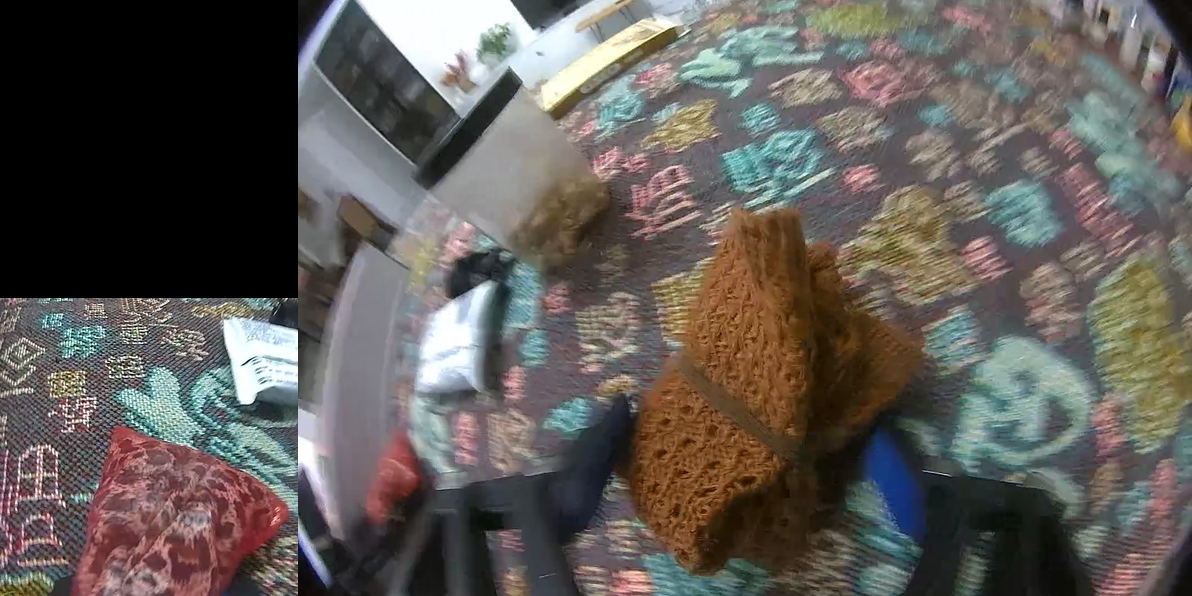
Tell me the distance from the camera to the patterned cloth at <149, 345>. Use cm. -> 22.0
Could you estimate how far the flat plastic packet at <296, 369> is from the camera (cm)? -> 19.2
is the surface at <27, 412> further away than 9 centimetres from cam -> yes
